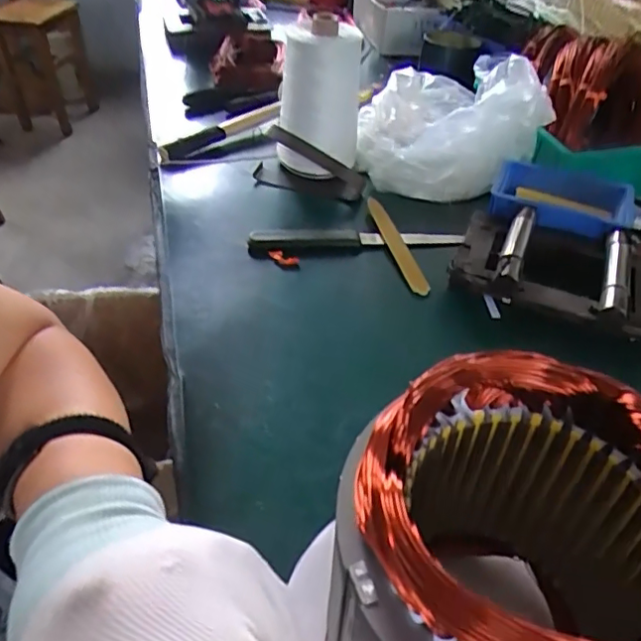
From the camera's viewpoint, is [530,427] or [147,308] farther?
[147,308]

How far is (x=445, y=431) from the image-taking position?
26.0 centimetres

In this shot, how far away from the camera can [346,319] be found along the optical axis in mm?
545

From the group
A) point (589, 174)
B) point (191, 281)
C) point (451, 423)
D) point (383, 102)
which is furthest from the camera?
point (383, 102)

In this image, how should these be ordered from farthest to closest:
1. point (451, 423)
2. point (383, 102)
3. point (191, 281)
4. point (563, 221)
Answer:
point (383, 102) > point (563, 221) > point (191, 281) > point (451, 423)

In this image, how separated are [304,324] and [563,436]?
296 mm

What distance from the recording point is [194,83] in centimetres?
110.4

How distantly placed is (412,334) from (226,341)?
0.571 ft

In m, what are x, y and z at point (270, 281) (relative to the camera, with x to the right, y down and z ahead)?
(-0.052, -0.041, 0.582)

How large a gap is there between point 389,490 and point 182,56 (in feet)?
3.688

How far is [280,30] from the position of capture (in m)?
1.149

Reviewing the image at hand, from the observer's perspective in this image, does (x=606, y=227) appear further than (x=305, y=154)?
No

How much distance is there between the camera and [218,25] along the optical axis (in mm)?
1116

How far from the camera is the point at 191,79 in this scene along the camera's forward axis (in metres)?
1.117

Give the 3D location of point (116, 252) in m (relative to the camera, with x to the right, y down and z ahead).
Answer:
(-0.725, -0.242, 2.000)

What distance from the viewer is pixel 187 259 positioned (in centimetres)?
59.4

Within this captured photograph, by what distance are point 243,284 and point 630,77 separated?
1.735 feet

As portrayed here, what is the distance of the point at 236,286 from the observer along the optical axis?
575mm

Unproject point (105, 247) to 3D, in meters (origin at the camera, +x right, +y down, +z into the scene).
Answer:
(-0.774, -0.263, 2.026)

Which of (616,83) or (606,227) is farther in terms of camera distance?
(616,83)

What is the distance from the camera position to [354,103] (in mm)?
738

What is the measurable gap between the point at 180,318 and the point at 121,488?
0.947 ft

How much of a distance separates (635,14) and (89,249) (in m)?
1.779
